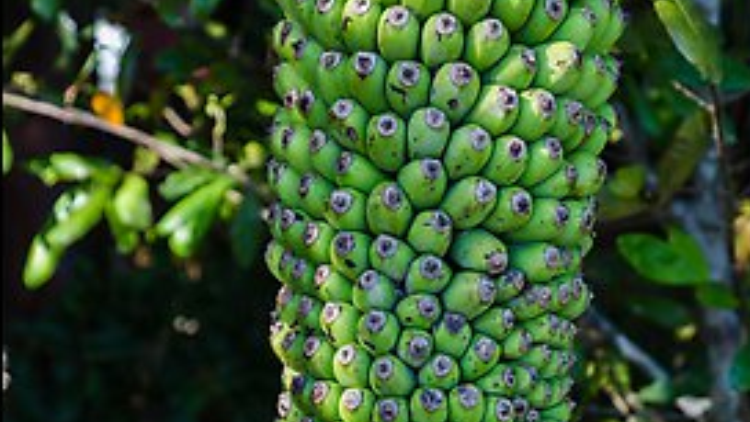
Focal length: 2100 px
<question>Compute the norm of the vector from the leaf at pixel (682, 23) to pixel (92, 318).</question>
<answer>roughly 140 cm</answer>
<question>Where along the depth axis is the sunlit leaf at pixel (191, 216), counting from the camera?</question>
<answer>roughly 212 cm</answer>
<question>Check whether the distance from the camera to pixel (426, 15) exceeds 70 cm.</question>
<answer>yes</answer>
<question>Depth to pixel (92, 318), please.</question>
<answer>roughly 293 cm</answer>
